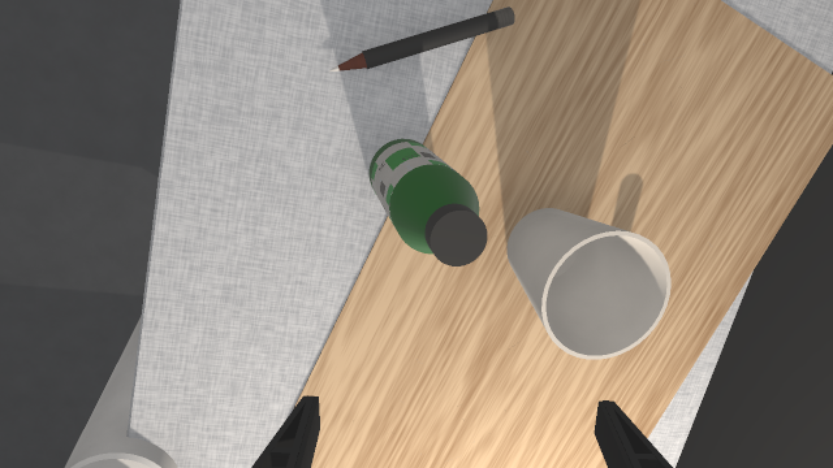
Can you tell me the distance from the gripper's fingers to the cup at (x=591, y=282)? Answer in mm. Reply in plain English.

Roughly 356mm.

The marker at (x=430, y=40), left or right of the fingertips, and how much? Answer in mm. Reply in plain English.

Estimate: 4mm to the left.

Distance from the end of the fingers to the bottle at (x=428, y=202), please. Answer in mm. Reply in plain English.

Something like 192mm.

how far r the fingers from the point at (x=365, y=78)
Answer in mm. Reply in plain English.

Around 329mm, I'd say.

